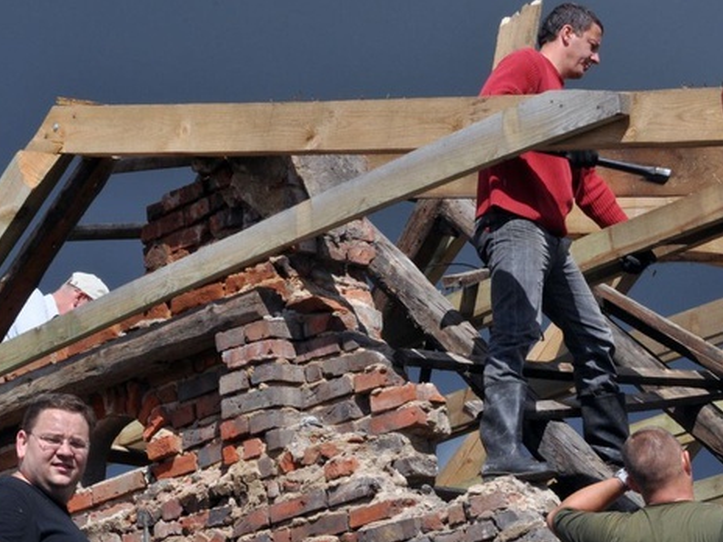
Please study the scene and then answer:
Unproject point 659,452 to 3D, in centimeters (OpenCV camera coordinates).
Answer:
(77, 47, 513)

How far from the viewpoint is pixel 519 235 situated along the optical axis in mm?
7742

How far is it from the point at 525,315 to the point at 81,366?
2.27 meters

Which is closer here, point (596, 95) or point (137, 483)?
point (596, 95)

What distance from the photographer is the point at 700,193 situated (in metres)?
8.68

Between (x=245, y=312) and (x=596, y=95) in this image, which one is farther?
(x=245, y=312)

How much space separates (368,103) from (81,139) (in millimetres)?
1639

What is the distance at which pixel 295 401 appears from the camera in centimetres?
836

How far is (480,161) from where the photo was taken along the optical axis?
6.95 m

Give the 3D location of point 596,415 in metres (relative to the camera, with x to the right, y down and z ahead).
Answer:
(0.96, 0.59, 8.12)

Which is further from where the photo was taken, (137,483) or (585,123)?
(137,483)

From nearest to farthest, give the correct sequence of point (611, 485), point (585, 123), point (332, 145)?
point (611, 485), point (585, 123), point (332, 145)

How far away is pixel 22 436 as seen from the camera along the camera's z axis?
585 cm

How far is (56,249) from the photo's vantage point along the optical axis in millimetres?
9491

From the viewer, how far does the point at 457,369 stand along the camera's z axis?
851 cm

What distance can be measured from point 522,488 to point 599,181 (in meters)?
1.63

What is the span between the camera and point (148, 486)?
871 centimetres

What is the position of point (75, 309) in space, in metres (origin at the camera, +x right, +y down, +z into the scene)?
(-1.21, 0.16, 8.37)

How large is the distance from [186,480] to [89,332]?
31.9 inches

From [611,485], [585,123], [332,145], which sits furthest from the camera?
[332,145]

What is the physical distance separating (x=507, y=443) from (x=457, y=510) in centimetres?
33

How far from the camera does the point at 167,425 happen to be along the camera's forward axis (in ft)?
28.6

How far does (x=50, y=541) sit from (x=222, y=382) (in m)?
2.59
